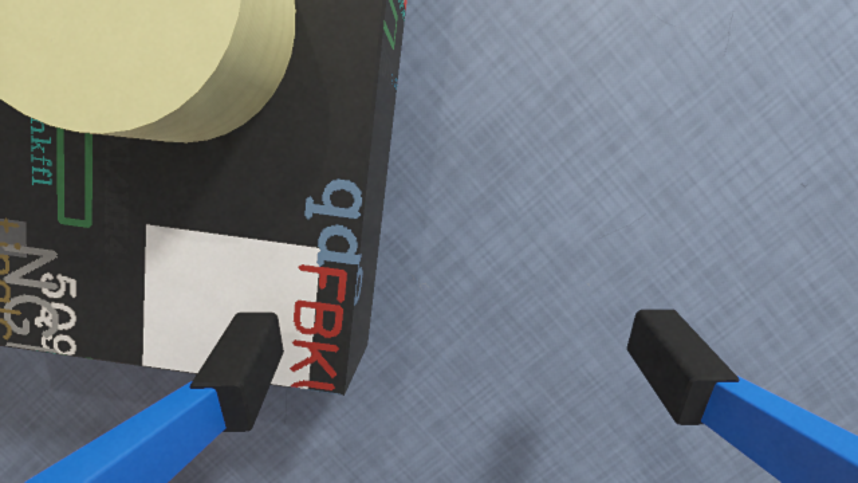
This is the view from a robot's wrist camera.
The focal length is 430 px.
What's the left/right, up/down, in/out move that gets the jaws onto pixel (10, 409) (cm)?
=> Left 15.8 cm, down 5.8 cm and forward 3.4 cm.
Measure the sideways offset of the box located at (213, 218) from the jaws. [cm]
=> Left 5.9 cm.
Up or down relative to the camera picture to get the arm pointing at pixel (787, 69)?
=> Up.
